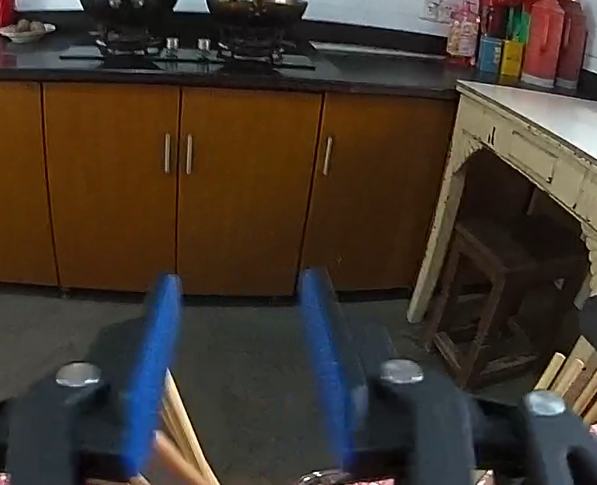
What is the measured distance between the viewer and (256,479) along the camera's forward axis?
3.337 feet

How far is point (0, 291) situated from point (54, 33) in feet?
3.056

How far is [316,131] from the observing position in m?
1.290

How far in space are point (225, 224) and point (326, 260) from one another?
0.352 metres

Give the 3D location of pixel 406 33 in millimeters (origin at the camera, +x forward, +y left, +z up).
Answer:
(1738, -444, 805)

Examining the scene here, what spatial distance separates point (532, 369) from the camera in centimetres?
135.1

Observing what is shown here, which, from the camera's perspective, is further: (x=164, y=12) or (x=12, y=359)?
(x=164, y=12)

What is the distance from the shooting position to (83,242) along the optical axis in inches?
52.71

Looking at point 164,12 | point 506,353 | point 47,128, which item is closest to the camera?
point 47,128

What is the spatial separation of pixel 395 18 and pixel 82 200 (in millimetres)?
1337

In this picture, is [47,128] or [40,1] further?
[40,1]

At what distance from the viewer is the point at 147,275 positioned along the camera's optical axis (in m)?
1.445

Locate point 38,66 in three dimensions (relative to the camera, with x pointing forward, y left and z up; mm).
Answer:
(1057, 674, 441)

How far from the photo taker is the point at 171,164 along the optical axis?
1259 millimetres

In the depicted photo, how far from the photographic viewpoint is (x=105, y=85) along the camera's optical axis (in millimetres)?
1107

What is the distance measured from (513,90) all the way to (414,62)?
44.9cm

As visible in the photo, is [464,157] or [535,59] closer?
[464,157]

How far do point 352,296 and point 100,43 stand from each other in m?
1.184

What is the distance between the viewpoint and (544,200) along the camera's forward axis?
1.493 metres

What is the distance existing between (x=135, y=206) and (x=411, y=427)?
133.0 cm

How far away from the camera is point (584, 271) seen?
117.1 centimetres

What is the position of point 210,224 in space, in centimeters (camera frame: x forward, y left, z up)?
(138.3, 25.3, 5.2)

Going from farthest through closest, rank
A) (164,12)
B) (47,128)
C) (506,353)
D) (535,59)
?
(535,59) > (506,353) > (164,12) > (47,128)
